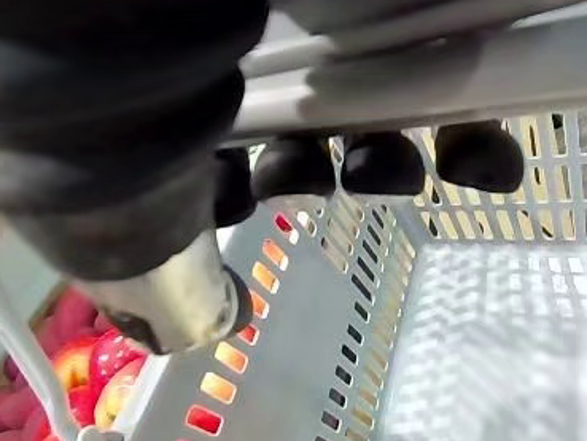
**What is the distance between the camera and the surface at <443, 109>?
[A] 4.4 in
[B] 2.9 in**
[B]

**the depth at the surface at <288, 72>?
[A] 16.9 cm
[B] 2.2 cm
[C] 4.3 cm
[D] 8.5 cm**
[D]

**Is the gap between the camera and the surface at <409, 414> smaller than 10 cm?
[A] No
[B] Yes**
[A]

